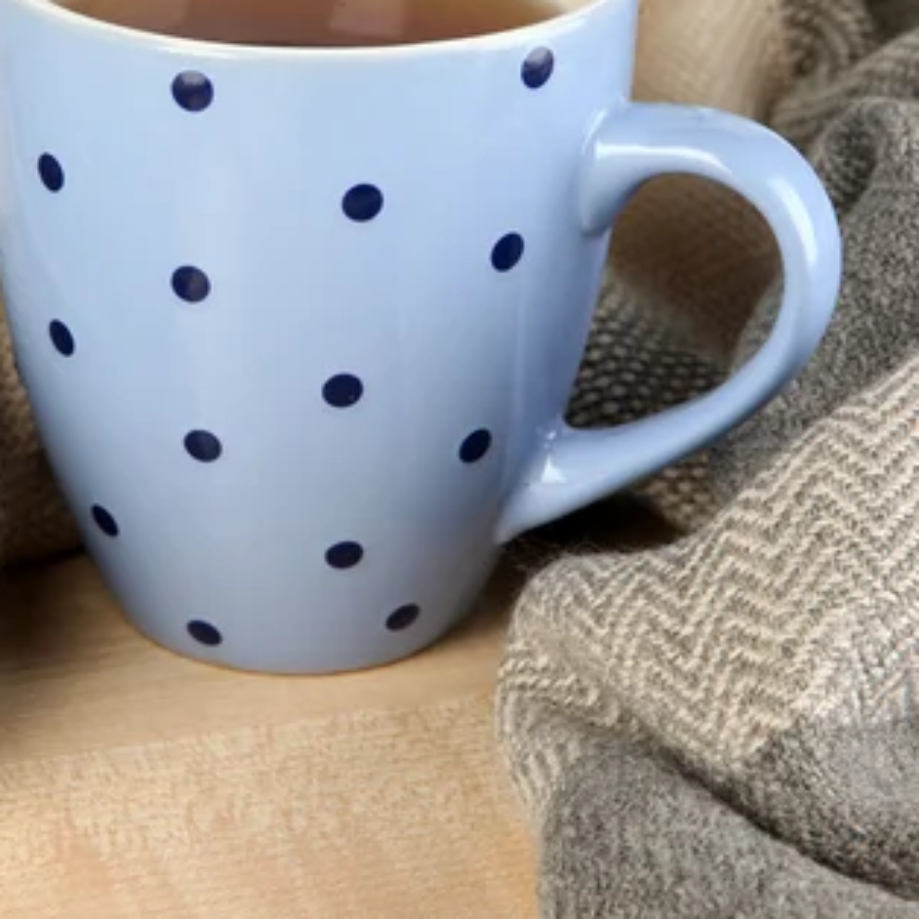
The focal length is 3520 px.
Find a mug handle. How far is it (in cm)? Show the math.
Location: (768, 367)
Opposite edges: (510, 537), (756, 127)
Size in pixels = sqrt((756 - 510)^2 + (537 - 127)^2) = 478 px
True size: about 6.6 cm
Distance from the camera = focal length * true size / size in pixels = 3520 * 6.6 / 478 = 48.6 cm
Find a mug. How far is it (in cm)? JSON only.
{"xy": [335, 247], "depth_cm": 46.8}
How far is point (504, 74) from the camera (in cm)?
46.7
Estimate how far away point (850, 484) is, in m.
0.461
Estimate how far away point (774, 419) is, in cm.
50.4
